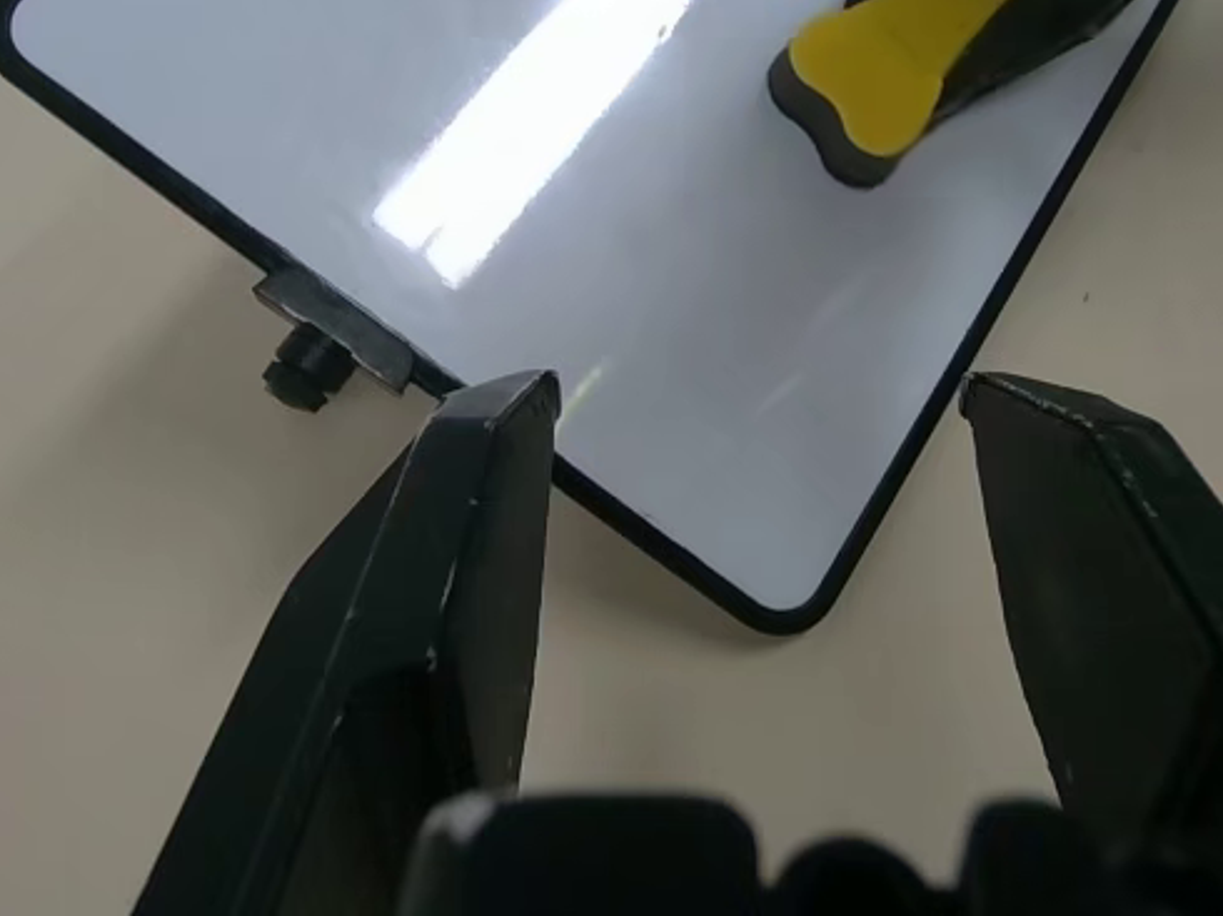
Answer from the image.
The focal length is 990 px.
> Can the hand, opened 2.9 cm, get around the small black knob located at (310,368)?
yes
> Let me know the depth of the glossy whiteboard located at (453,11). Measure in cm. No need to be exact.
19 cm
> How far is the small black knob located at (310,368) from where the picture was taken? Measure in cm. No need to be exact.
17 cm
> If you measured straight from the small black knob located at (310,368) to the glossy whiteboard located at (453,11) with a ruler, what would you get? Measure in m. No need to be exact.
0.07 m
